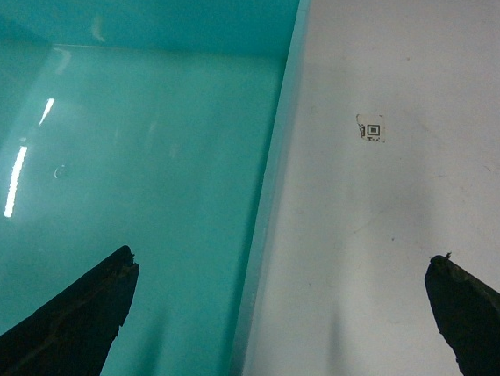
From the fingertips, the distance to the small square marker at pixel column 370, row 129 comes to 15.0 centimeters.
The separation between the fingertips and the bin at pixel column 137, row 137 measures 17.3 centimeters.
